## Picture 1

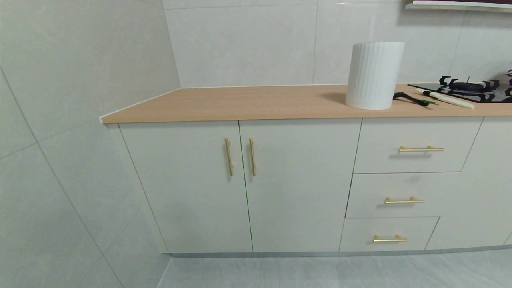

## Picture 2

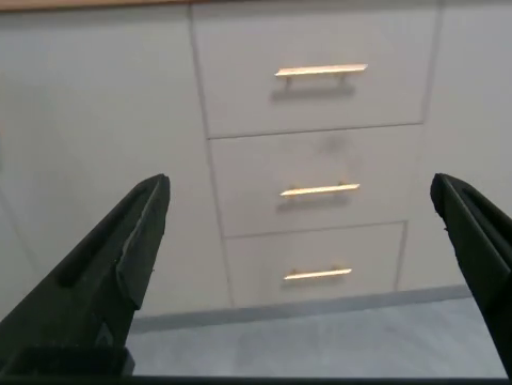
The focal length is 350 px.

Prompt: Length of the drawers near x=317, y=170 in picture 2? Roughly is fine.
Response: 41 cm end to end.

